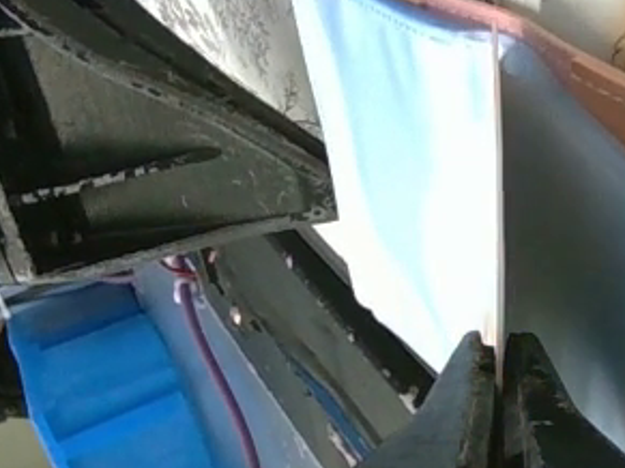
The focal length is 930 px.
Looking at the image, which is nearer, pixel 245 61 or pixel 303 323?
pixel 245 61

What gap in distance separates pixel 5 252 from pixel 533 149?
146 millimetres

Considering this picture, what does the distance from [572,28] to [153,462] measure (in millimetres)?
732

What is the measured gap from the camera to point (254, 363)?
1.562ft

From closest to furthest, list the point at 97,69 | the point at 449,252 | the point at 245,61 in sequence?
1. the point at 449,252
2. the point at 97,69
3. the point at 245,61

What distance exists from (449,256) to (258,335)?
0.253 meters

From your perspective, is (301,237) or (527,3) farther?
(301,237)

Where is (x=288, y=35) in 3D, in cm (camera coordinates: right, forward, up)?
(-0.5, 25.7, 5.4)

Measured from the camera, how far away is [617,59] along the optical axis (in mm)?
129

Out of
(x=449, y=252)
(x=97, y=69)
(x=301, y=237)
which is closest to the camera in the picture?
(x=449, y=252)

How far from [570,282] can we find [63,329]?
2.567ft

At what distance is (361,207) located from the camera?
0.696 feet

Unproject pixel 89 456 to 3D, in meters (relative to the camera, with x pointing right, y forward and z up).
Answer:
(-0.172, 0.792, -0.178)

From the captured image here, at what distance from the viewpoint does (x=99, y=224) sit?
25.3 centimetres

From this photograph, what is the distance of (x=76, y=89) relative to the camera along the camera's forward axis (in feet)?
0.765

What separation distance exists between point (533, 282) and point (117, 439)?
26.82 inches

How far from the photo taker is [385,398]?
301mm

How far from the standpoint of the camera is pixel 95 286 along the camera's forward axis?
0.934 m

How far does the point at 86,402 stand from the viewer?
80.6cm

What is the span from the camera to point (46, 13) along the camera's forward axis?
0.720ft

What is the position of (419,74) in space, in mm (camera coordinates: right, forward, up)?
(20, 169, 29)

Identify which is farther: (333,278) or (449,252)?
(333,278)
